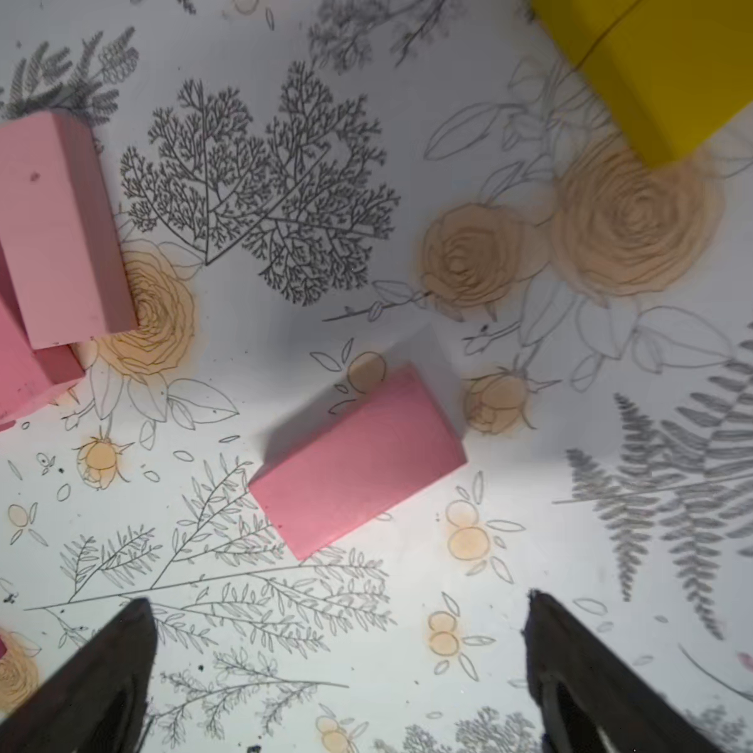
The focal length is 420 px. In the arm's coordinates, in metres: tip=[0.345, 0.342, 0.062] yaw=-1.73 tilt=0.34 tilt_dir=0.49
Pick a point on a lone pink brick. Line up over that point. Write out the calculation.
Lone pink brick: pixel (358, 463)
Where the gripper would land: (362, 536)
Error right in the image ~ -0.001 m
Error up in the image ~ 0.021 m
Image right, in the arm's axes = (cos(yaw), sin(yaw)) = (cos(-1.73), sin(-1.73)) = (-0.159, -0.987)
Image up, in the arm's axes = (-sin(yaw), cos(yaw)) = (0.987, -0.159)
Move = error right * image right + error up * image up = -0.001 * (-0.159, -0.987) + 0.021 * (0.987, -0.159) = (0.021, -0.002) m
Goal = tip + move = (0.345, 0.342) + (0.021, -0.002) = (0.366, 0.340) m
Distance to move = sqrt(0.021**2 + (-0.002)**2) = 0.021 m
Lined up already (within 0.02 m)? 0.021 >= 0.02, so no
